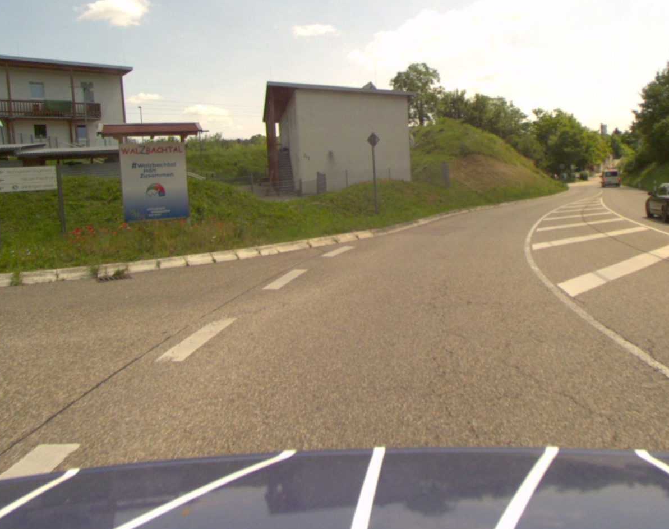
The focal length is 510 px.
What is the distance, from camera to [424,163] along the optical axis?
39384mm

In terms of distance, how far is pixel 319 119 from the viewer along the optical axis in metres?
29.4

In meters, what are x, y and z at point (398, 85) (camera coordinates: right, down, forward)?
(8.35, -22.59, 61.67)

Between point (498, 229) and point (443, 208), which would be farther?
point (443, 208)

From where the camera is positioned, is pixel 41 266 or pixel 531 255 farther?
pixel 531 255

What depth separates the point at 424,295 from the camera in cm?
805

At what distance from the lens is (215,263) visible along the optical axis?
1008 centimetres

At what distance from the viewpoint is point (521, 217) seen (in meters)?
24.0

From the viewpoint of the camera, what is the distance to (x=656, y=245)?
43.4 ft

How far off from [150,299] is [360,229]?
796 cm

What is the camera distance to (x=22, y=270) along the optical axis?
9118 mm

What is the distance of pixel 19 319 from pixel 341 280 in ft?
14.5

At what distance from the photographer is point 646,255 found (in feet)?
37.8

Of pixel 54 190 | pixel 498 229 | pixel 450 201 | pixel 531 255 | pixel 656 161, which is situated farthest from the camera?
pixel 656 161

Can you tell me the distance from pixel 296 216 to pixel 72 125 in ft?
96.1

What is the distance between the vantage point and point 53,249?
389 inches

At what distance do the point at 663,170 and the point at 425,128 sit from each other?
28.1 metres

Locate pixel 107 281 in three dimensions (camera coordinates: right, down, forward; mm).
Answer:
(-3718, 226, 9003)

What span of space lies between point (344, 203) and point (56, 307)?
12377 millimetres

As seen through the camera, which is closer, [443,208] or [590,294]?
[590,294]

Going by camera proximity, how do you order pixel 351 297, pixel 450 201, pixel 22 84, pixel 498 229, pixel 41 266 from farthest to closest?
pixel 22 84 > pixel 450 201 > pixel 498 229 > pixel 41 266 > pixel 351 297

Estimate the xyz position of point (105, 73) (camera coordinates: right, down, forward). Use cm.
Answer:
(-1686, -1424, 3803)

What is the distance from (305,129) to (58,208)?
18.6 metres
